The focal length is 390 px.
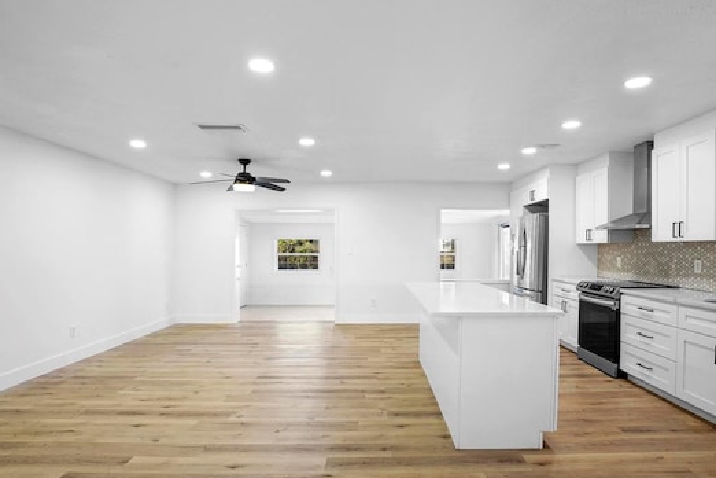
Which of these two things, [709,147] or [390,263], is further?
[390,263]

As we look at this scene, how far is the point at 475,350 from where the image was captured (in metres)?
2.51

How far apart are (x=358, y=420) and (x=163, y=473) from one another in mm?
1316

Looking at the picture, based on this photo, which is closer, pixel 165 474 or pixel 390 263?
pixel 165 474

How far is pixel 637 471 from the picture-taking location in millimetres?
2199

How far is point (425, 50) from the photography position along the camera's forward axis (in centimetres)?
227

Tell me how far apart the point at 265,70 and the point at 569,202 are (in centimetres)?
442

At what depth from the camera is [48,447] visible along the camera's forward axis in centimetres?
267

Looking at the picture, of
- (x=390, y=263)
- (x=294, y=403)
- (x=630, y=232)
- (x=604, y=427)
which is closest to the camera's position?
(x=604, y=427)

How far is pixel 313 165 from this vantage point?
5531 millimetres

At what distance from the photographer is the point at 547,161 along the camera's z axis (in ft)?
16.5

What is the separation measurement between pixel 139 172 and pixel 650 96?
20.7 feet

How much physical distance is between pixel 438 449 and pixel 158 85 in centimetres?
316

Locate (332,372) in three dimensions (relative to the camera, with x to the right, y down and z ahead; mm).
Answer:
(-263, 1438, 4159)

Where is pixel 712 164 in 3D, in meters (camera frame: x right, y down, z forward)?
(2.89, -0.61, 3.05)

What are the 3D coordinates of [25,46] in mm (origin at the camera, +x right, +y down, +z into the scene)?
(-1881, -1089, 2363)

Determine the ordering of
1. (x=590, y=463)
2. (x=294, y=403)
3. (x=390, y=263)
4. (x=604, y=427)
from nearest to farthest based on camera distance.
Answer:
(x=590, y=463), (x=604, y=427), (x=294, y=403), (x=390, y=263)

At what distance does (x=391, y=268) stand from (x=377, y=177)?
1623 mm

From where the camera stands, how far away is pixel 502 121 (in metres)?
3.51

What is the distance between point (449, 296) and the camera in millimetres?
3237

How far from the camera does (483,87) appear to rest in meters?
2.77

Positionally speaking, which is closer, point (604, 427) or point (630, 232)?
point (604, 427)

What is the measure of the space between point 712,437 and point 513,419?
1.50 metres
